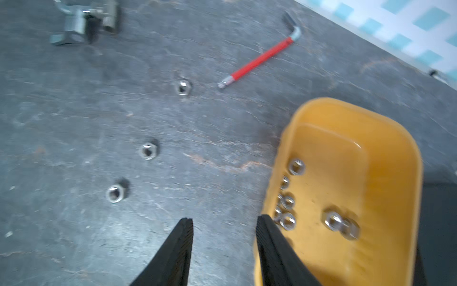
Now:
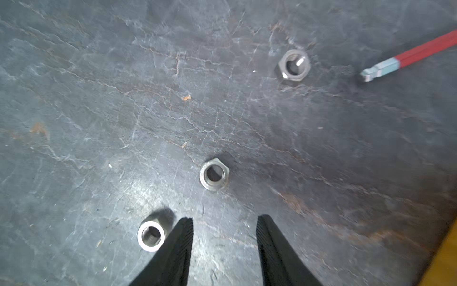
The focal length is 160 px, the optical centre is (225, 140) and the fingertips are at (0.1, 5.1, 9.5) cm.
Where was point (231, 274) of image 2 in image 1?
[167, 208]
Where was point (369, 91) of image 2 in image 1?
[226, 93]
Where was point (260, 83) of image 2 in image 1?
[169, 99]
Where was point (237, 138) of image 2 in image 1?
[160, 130]
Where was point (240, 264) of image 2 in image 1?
[172, 201]
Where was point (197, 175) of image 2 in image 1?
[139, 155]
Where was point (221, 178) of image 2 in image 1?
[151, 153]
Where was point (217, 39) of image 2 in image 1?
[143, 82]
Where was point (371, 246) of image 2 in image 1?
[243, 172]
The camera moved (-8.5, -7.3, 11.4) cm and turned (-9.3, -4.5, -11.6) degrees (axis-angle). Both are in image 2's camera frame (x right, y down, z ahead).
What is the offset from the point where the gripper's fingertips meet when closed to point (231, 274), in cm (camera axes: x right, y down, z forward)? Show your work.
Match in image 1: (167, 208)
Lens distortion: small
With the camera's turn undone = (167, 208) rotated by (9.3, 4.5, 11.6) degrees = (174, 167)
Disparity in y = 167 - 274 = -107 px
Pixels from centre = 167 - 140 = 27 px
Depth = (focal length * move down - pixels from centre * move ahead) / disparity = (160 * (-7.3) - 27 * 11.4) / (-107) = (-1168 - 307.8) / (-107) = -1475.8 / (-107) = 13.8 cm
Right of the camera ≈ 0.6 cm
Down from the camera ≈ 10.8 cm
From the fingertips = (right, down, depth) - fingertips = (0.6, 10.8, 13.8) - (0.1, 5.1, 9.5) = (0.5, 5.7, 4.3) cm
Would the fingertips close on that exact spot? no
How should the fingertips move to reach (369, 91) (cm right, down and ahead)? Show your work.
Match in image 1: (226, 93)
Lens distortion: small
With the camera's turn undone = (226, 93) rotated by (9.3, 4.5, 11.6) degrees = (252, 65)
Disparity in x = 252 - 369 = -117 px
Pixels from centre = 252 - 225 = 27 px
Depth = (focal length * move right - pixels from centre * move ahead) / disparity = (160 * (-8.5) - 27 * 11.4) / (-117) = (-1360 - 307.8) / (-117) = -1667.8 / (-117) = 14.3 cm
Right of the camera ≈ 12.9 cm
Down from the camera ≈ -4.1 cm
From the fingertips = (right, down, depth) - fingertips = (12.9, -4.1, 14.3) - (0.1, 5.1, 9.5) = (12.8, -9.2, 4.8) cm
Would the fingertips close on that exact spot? no
